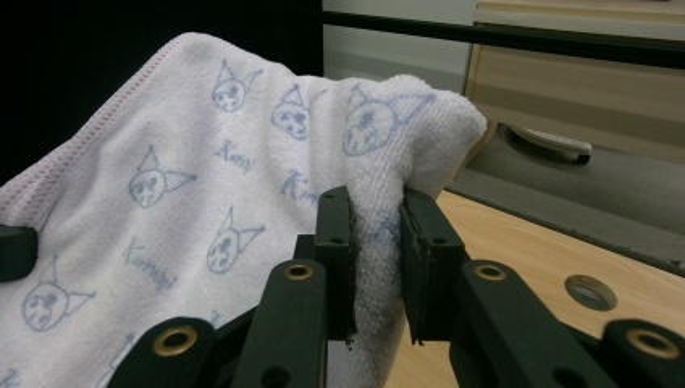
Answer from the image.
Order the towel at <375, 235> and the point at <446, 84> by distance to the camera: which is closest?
the towel at <375, 235>

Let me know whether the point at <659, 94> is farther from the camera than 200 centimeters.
no

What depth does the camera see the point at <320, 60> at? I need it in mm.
~1410 millimeters

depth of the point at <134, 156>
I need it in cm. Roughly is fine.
~15 centimeters

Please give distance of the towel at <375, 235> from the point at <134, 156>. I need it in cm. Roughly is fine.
~12 centimeters

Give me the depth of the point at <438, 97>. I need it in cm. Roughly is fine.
~10 centimeters

